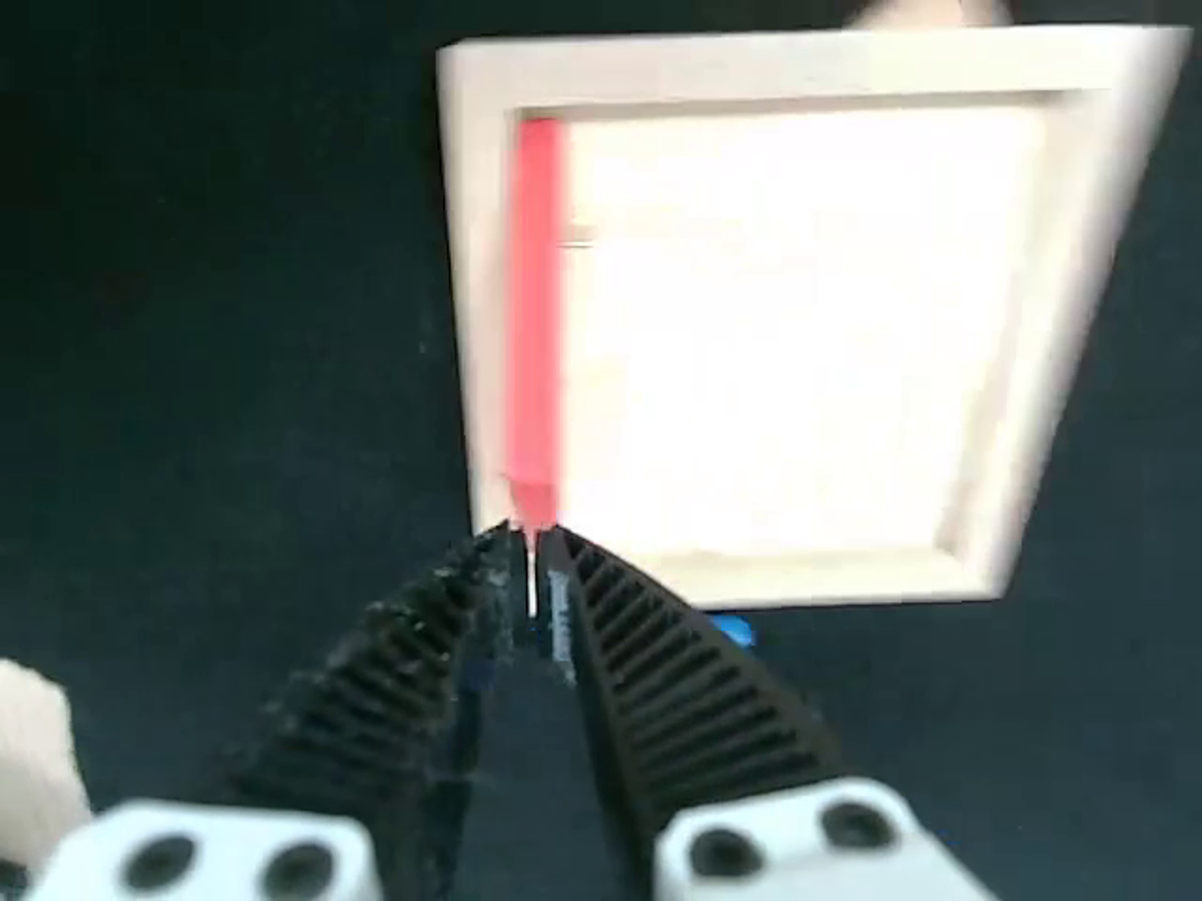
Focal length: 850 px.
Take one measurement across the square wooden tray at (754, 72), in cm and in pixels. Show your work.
Real span ~ 13.9 cm
Edges: (457, 324), (1097, 298)
Apparent span = sqrt((1097 - 457)**2 + (324 - 298)**2) = 641 px
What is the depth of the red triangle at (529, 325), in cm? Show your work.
Real span ~ 1.1 cm
Edges: (506, 325), (560, 325)
Apparent span = 560 - 506 = 54 px
Distance from the camera = focal length * real span / apparent span = 850 * 1.1 / 54 = 17.3 cm
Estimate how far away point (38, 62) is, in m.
0.150
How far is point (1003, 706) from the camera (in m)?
0.236
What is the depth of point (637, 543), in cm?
20.1
